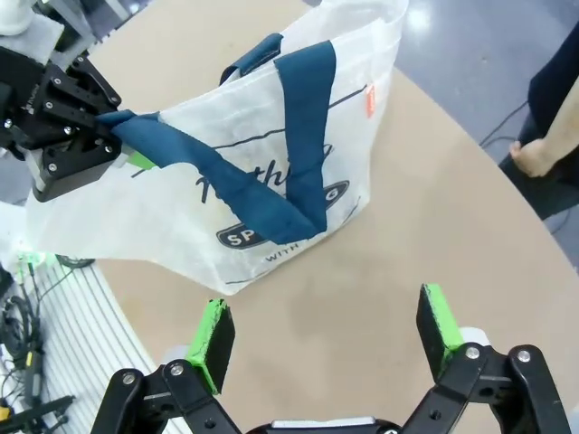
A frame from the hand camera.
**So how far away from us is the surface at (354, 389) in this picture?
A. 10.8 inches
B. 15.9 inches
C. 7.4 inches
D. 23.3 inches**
B

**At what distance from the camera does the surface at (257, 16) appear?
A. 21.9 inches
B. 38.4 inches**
A

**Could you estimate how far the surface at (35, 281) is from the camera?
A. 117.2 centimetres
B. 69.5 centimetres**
B

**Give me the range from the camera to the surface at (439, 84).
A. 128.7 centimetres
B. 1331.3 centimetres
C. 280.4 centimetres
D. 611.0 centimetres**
A

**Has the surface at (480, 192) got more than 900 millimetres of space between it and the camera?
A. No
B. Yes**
A

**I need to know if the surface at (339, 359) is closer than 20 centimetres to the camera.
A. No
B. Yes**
A

